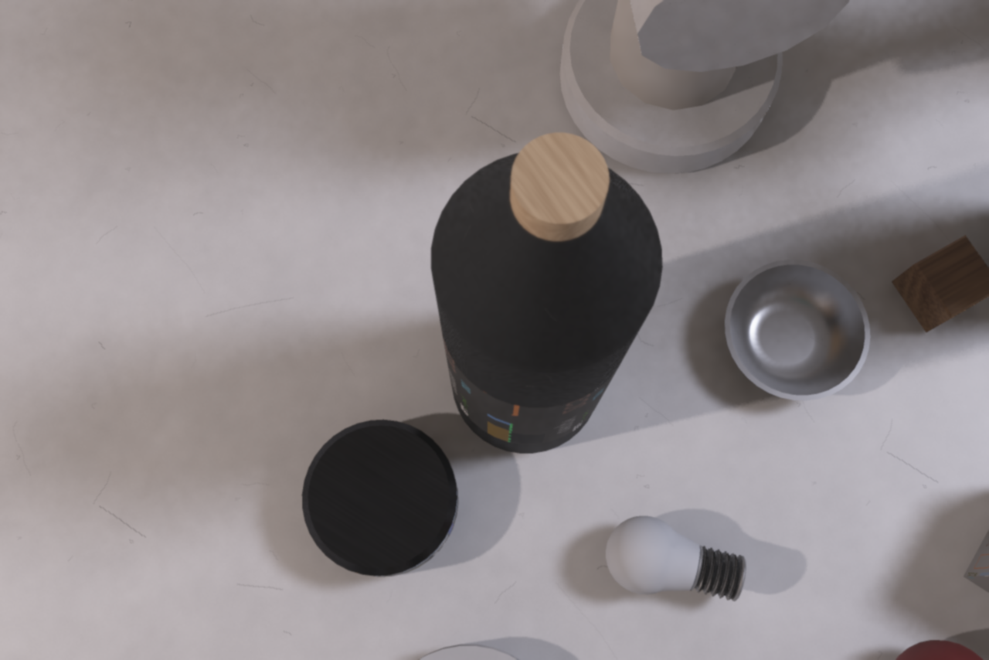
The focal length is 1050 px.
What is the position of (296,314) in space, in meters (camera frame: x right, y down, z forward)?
(-0.119, -0.009, 0.632)

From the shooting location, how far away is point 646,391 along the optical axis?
0.622 metres

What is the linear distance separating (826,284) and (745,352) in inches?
2.44

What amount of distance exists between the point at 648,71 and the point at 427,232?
16.3 cm

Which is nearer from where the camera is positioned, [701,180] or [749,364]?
[749,364]

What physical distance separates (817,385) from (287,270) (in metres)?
0.322

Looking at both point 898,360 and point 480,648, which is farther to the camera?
point 898,360

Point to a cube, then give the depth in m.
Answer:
[944,284], 0.601 m

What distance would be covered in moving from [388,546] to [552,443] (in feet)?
0.351

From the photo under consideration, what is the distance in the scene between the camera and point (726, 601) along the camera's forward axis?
59.3cm

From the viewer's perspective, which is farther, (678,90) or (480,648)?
(678,90)

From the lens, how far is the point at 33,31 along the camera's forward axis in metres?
0.678

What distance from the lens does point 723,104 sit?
0.629 metres

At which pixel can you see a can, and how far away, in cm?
(380, 498), 57.1 cm

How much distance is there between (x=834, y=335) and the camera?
0.623 metres

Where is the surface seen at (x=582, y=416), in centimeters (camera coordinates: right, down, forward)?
(4.5, 4.5, 54.0)

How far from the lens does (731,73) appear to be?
2.003 feet

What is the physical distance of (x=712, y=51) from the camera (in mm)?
527

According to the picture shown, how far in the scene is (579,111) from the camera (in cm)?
63.9
